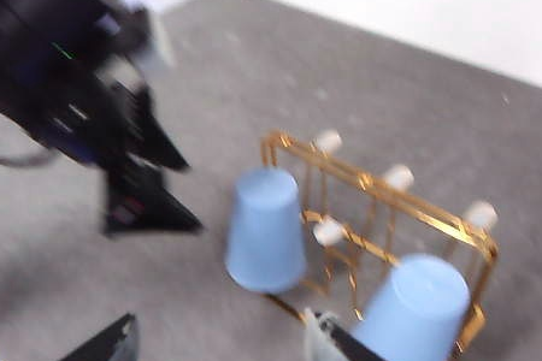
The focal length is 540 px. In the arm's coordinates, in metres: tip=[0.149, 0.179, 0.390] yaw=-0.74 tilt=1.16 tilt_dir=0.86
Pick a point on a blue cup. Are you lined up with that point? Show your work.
Blue cup: pixel (265, 260)
Where the gripper would land if it went straight down: below the image
Gap right in the image ≈ 0.017 m
Gap up in the image ≈ 0.257 m
Image right, in the arm's axes = (cos(yaw), sin(yaw)) = (cos(-0.74), sin(-0.74)) = (0.738, -0.674)
Image up, in the arm's axes = (-sin(yaw), cos(yaw)) = (0.674, 0.738)
Move = gap right × image right + gap up × image up = 0.017 × (0.738, -0.674) + 0.257 × (0.674, 0.738) = (0.186, 0.178) m
Goal = tip + move = (0.149, 0.179) + (0.186, 0.178) = (0.335, 0.357) m
Length of the move = √(0.186² + 0.178²) = 0.257 m
Lined up (within 0.02 m)? 0.257 ≥ 0.02, so no
